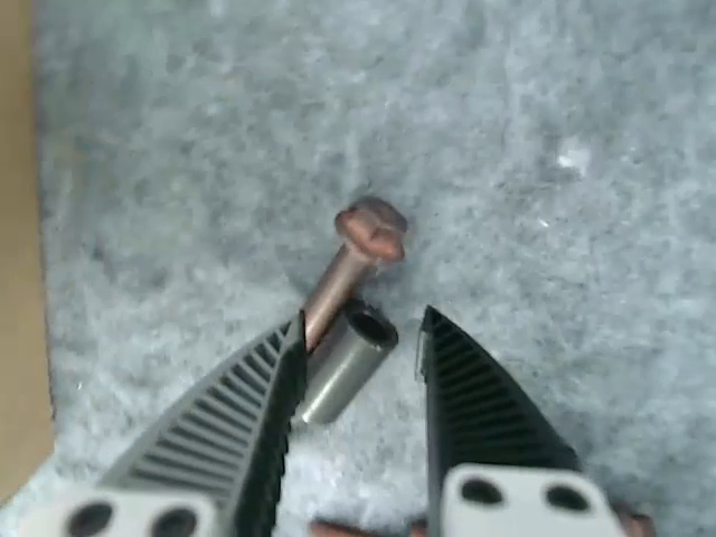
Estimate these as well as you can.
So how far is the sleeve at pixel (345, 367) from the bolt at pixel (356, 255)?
Roughly 3.0 cm
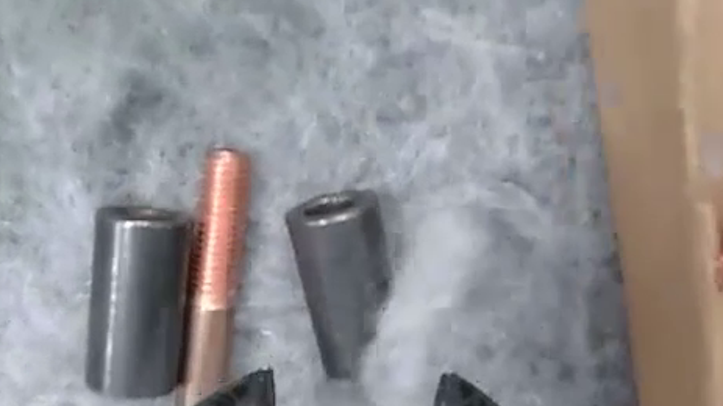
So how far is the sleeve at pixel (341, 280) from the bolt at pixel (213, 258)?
Roughly 2.6 cm
